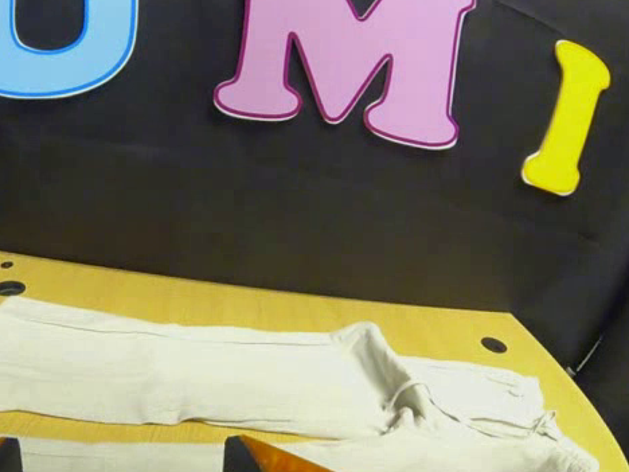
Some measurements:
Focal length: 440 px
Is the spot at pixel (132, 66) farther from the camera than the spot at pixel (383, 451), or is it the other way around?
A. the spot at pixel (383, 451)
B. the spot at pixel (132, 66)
B
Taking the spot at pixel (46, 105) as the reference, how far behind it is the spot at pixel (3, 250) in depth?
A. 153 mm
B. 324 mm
A
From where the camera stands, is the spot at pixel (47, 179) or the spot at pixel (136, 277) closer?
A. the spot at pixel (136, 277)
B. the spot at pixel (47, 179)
B
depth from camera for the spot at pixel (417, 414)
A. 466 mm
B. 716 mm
A
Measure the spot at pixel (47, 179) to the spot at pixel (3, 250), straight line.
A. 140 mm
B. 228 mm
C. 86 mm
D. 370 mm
B
